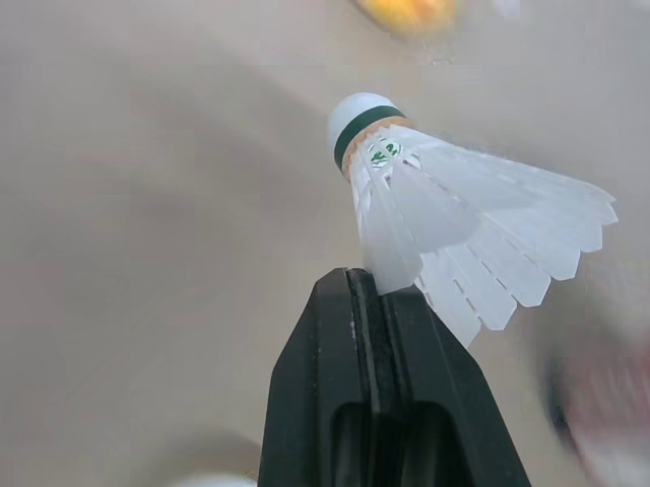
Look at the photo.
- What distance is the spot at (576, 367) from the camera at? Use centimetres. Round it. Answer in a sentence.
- From the lens, the spot at (576, 367) is about 21 centimeters away.
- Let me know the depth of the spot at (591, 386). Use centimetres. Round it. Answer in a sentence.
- From the viewpoint of this photo, the spot at (591, 386) is 20 centimeters away.
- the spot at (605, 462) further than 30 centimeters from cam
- Nope.
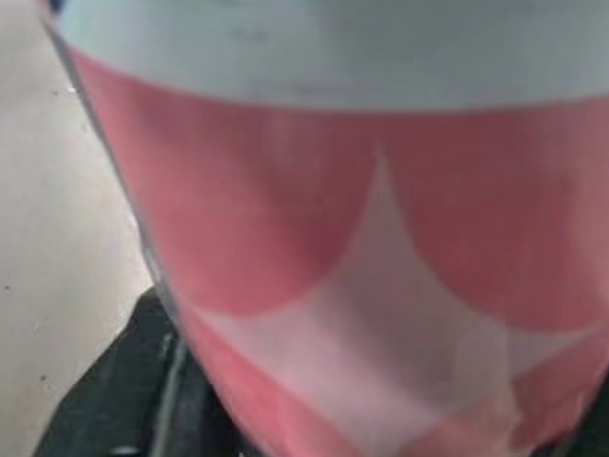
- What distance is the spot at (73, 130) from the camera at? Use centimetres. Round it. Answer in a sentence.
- From the lens, the spot at (73, 130) is about 18 centimeters away.
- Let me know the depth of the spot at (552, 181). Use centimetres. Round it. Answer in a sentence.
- From the viewpoint of this photo, the spot at (552, 181) is 4 centimeters away.
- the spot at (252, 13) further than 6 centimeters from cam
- Nope.
